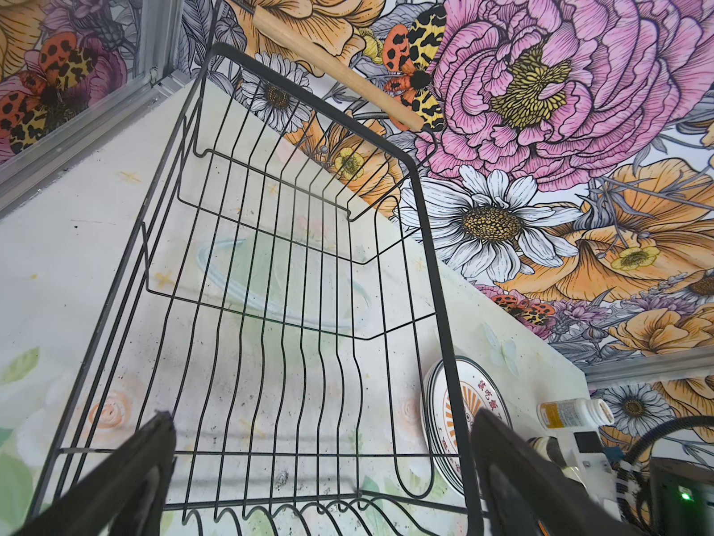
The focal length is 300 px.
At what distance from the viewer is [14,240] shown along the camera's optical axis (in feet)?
0.84

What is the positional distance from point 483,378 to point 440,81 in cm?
45.2

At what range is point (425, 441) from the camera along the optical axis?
1.513ft

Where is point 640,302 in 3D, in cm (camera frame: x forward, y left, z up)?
(68.3, -57.1, -6.2)

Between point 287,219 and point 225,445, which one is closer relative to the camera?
point 225,445

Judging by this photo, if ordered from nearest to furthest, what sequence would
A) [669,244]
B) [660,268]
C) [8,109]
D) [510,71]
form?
[8,109]
[510,71]
[669,244]
[660,268]

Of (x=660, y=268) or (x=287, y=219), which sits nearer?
(x=287, y=219)

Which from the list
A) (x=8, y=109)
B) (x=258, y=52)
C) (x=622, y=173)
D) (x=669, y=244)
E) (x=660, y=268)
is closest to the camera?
(x=8, y=109)

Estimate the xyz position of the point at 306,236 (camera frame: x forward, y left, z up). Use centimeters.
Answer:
(47.8, 8.4, 4.8)

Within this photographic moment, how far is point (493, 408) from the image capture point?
54.3 cm

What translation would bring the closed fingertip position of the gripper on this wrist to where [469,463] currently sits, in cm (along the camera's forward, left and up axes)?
(19.3, -11.0, -11.5)

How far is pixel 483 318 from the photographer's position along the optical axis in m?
0.69

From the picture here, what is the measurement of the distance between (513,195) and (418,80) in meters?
0.25

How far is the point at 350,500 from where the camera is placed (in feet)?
1.19

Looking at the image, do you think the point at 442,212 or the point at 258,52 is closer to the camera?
the point at 258,52

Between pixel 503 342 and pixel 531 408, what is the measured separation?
125 mm

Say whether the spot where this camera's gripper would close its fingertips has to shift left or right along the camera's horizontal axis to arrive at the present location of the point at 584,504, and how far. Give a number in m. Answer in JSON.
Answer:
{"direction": "right", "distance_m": 0.057}

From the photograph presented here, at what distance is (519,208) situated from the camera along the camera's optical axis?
22.47 inches

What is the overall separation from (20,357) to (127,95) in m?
0.38

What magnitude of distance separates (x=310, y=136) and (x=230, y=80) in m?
0.16

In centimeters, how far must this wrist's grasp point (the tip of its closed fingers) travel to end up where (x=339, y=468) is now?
32.4

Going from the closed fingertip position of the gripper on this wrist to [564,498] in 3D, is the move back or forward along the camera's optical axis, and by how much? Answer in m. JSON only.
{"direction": "back", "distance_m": 0.026}

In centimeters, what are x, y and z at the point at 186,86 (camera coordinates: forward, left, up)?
(46.0, 28.2, 28.1)

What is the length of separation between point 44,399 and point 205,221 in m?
0.23

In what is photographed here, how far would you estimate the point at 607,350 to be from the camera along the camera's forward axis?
824 millimetres

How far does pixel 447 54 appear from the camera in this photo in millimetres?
418

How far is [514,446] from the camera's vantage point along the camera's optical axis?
0.272 ft
